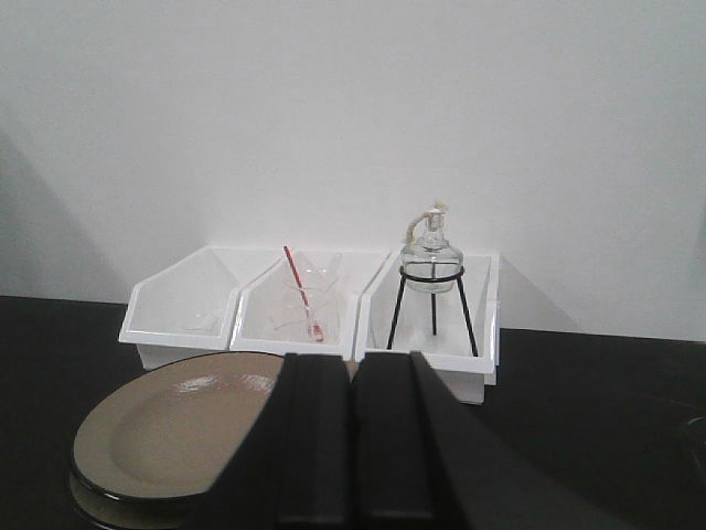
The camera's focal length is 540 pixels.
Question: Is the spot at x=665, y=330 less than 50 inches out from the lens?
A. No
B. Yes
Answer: B

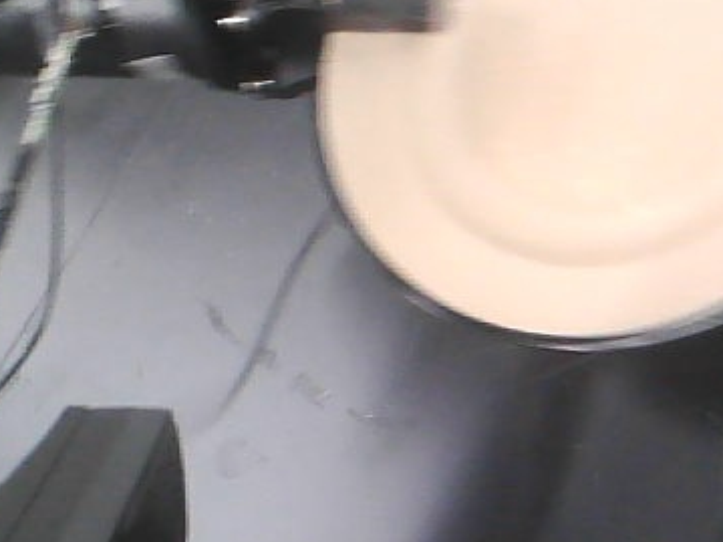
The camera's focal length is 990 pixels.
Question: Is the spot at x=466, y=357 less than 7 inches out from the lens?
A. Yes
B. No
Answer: B

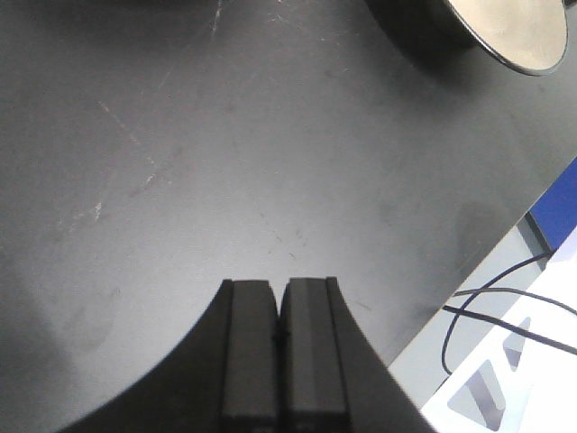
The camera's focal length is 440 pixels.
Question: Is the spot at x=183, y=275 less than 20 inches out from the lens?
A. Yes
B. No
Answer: A

